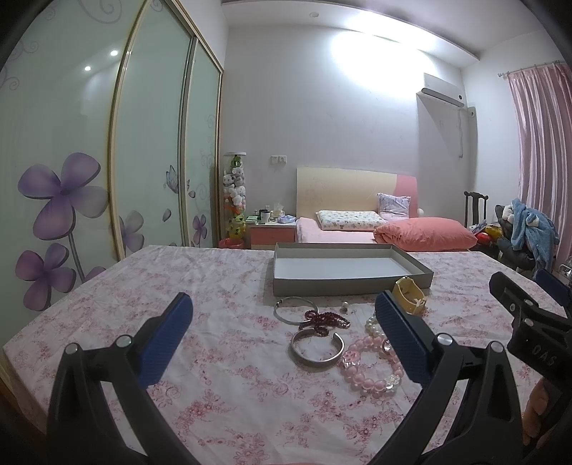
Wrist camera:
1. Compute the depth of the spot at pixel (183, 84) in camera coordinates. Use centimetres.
128
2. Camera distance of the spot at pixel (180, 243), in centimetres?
155
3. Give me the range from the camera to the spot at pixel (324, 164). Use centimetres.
230
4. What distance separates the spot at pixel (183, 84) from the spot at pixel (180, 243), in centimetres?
126
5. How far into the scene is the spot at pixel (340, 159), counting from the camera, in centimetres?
228
